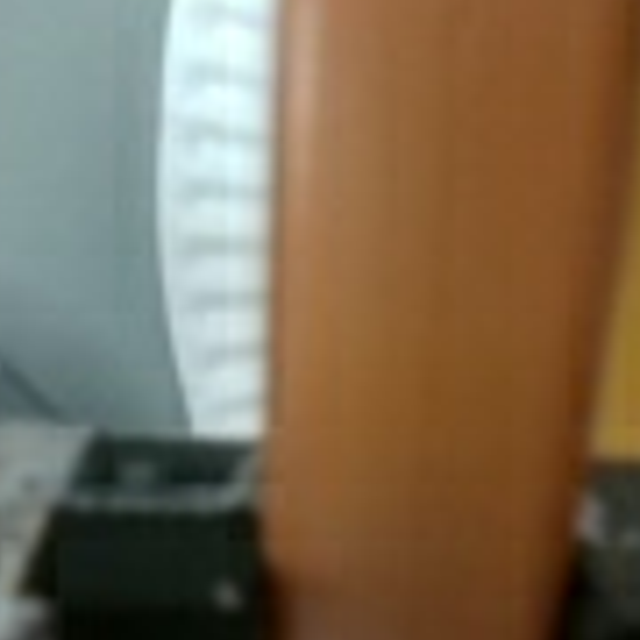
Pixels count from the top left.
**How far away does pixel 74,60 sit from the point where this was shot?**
21.5 cm.

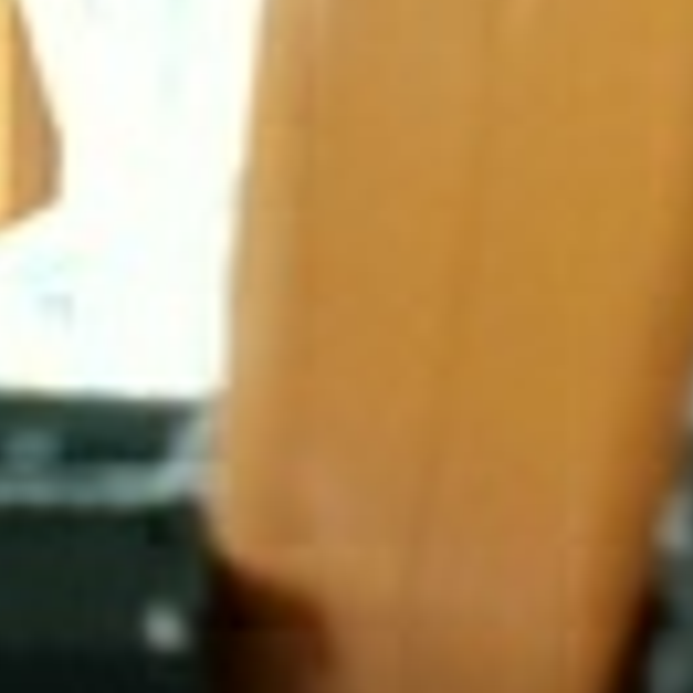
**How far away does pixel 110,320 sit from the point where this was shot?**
27.9 cm.

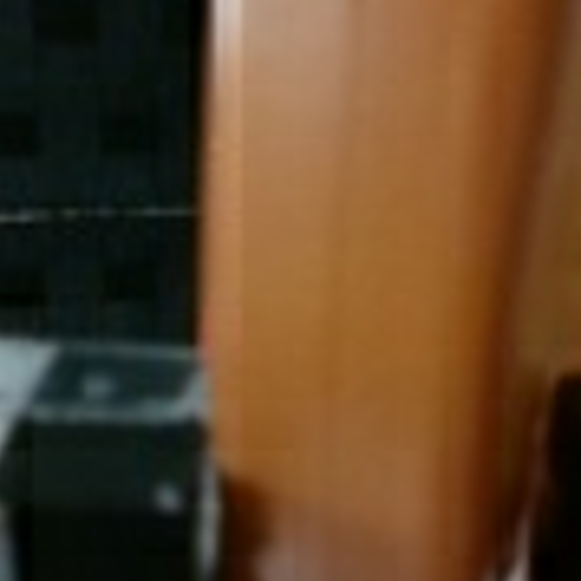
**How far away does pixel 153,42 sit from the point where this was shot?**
62.4 cm.

